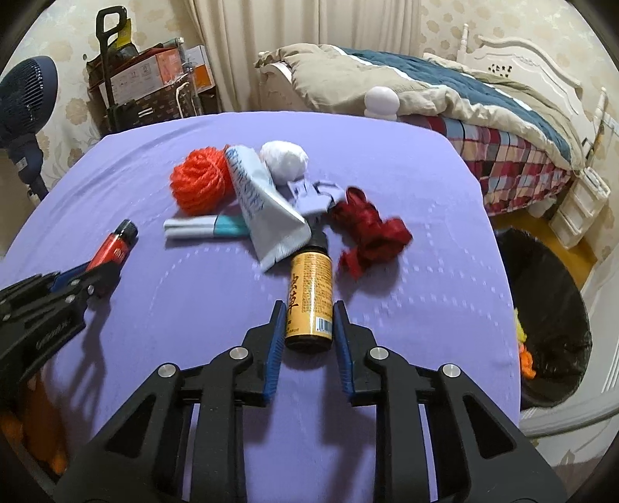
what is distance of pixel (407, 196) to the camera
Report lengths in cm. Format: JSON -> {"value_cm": 19.5}
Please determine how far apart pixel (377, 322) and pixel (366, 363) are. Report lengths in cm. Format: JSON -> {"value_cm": 5.5}
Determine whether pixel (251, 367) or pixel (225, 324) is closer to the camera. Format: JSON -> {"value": "pixel (251, 367)"}
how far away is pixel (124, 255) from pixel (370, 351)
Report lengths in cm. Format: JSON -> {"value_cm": 19.5}
